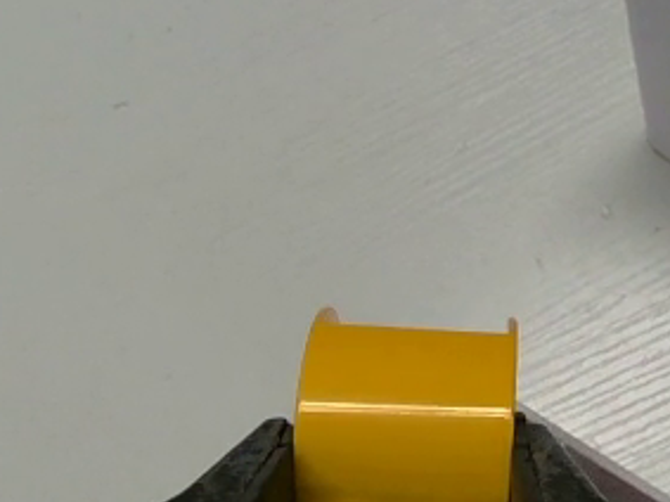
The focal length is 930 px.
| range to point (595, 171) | 0.335 metres. |
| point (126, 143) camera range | 0.410 metres. |
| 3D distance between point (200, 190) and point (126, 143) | 0.043 metres. |
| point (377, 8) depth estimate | 0.386 metres. |
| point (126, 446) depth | 0.369 metres. |
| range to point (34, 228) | 0.414 metres. |
